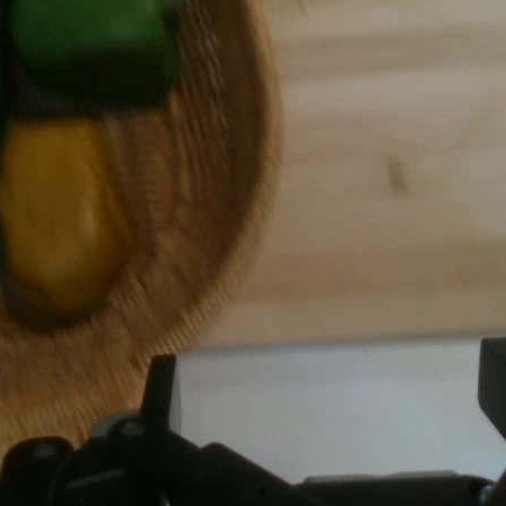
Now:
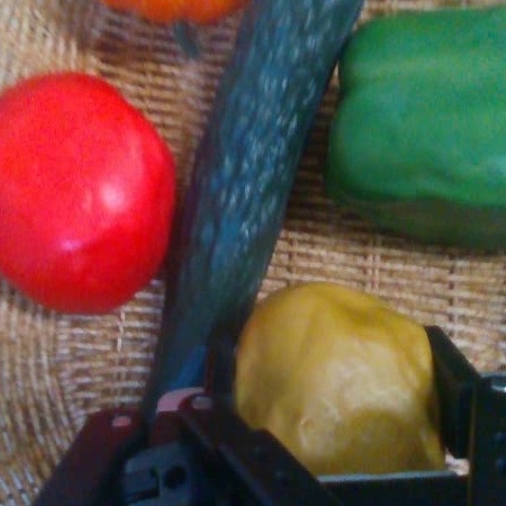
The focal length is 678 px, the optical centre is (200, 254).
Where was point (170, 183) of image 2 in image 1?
out of view
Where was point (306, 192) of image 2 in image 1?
[30, 92]
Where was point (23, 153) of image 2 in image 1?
out of view
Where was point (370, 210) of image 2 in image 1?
[56, 79]
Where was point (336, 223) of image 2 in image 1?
[54, 107]
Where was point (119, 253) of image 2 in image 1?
out of view
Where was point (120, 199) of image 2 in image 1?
out of view
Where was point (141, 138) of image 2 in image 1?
out of view
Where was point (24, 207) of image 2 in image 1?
out of view
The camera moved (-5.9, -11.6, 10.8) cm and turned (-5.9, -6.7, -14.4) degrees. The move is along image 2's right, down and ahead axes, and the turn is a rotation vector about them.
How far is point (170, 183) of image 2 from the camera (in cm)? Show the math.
In image 1: out of view, so can't triangulate
Depth ≈ 21.7 cm
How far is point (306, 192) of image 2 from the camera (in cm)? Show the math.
In image 1: (30, 92)
Lens distortion: small
Corrected for the turn = (30, 92) rotated by (5.9, 6.7, 14.4) degrees = (162, -8)
Parallax in y = -8 - 192 = -200 px
Pixels from centre = -8 - 254 = -262 px
Depth = (focal length * move down - pixels from centre * move ahead) / parallax = (678 * (-11.6) - (-262) * 10.8) / (-200) = (-7864.8 - (-2829.6)) / (-200) = -5035.2 / (-200) = 25.2 cm
